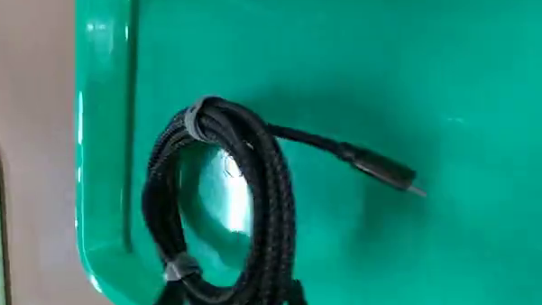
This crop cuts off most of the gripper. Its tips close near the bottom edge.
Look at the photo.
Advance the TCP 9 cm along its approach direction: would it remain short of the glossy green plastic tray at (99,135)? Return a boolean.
true
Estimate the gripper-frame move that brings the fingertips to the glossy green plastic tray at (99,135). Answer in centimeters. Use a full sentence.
In the end effector's own frame, reaching the glossy green plastic tray at (99,135) takes a move of 11.0 cm to the left, 6.9 cm up and 11.9 cm forward.
